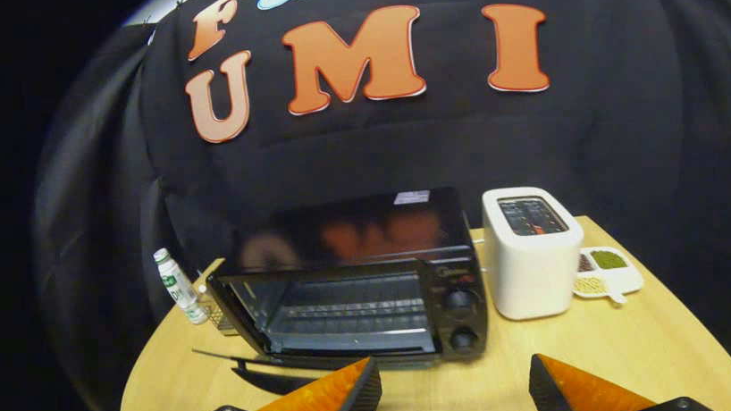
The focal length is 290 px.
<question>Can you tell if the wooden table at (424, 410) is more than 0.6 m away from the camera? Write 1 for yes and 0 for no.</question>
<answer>0</answer>
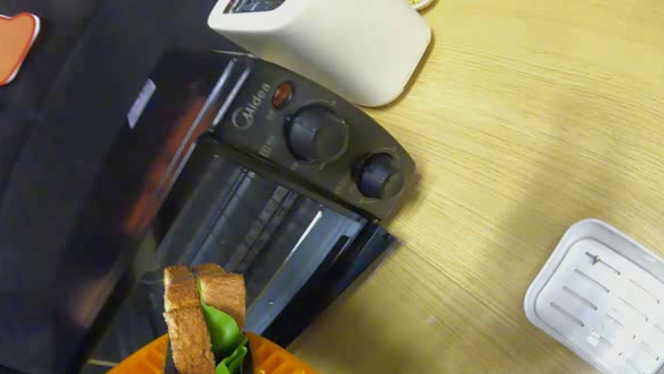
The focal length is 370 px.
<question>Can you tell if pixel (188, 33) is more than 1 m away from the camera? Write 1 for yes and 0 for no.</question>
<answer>0</answer>
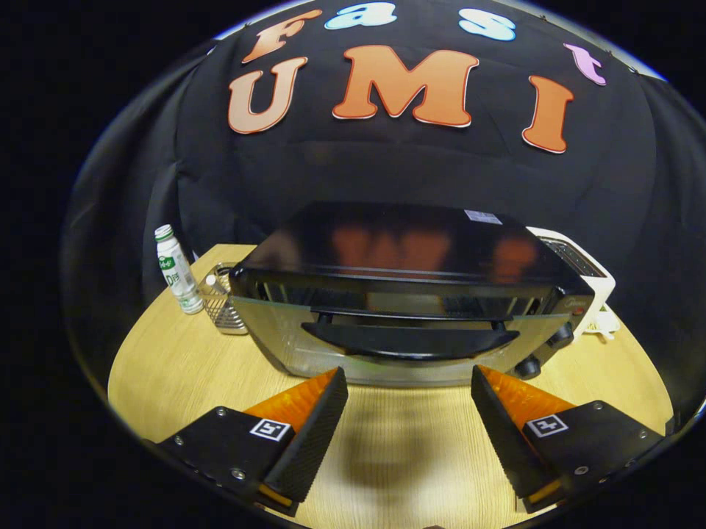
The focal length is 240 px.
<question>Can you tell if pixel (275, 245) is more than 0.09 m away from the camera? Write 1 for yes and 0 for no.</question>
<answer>1</answer>
